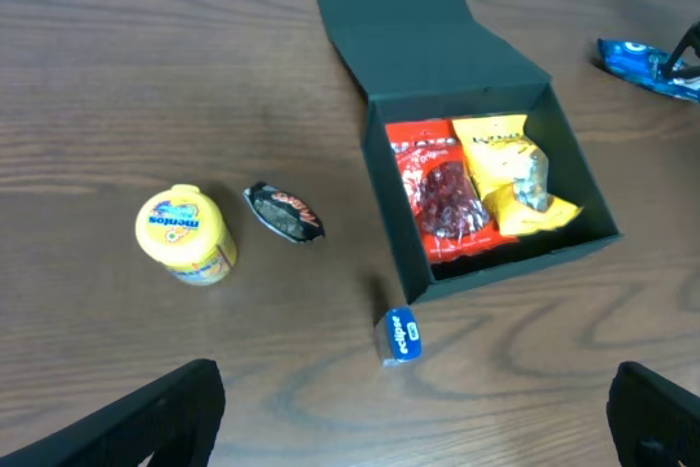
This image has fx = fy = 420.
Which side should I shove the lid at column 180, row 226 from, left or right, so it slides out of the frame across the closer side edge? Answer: Right
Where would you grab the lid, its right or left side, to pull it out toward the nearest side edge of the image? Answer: Left
